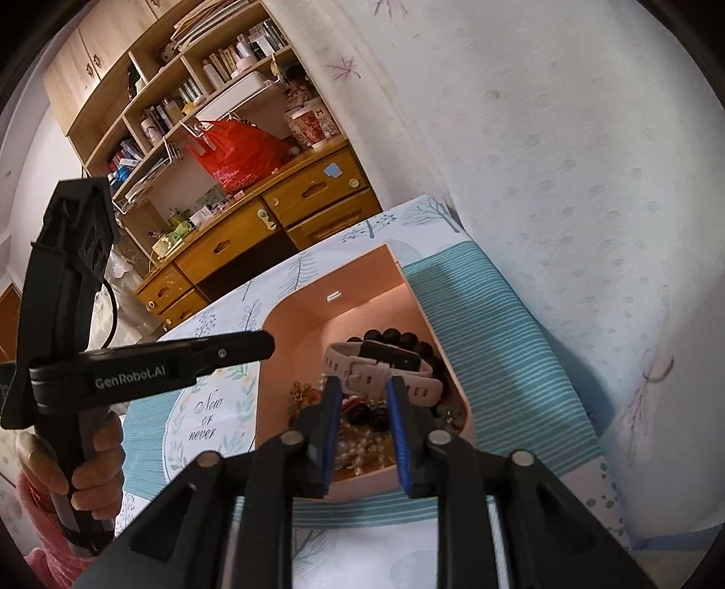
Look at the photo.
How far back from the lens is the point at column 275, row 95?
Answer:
Approx. 91.3 cm.
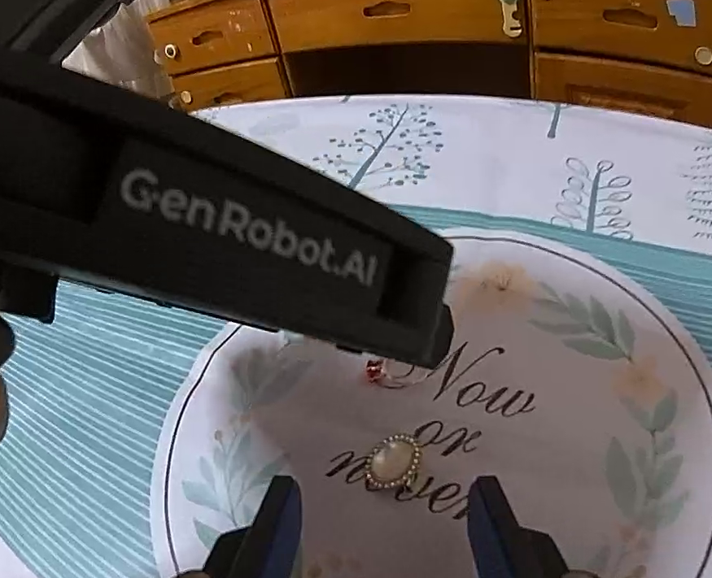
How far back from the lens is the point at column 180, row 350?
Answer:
Approx. 20.9 cm.
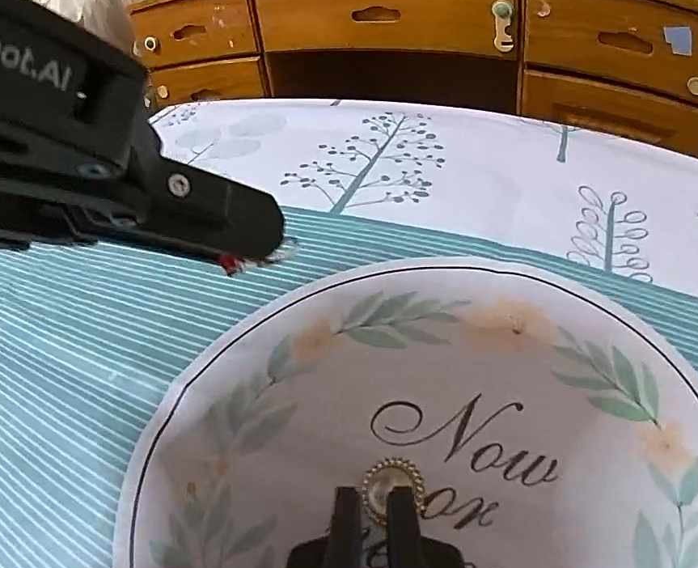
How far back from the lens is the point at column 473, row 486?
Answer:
Approx. 12.8 cm.
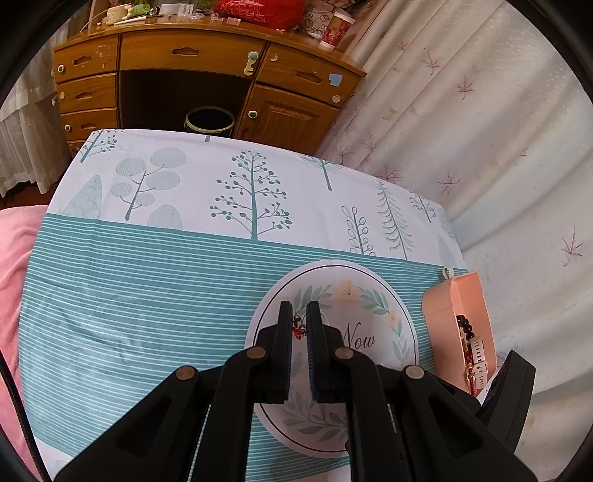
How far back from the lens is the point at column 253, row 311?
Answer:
Approx. 18.5 cm.
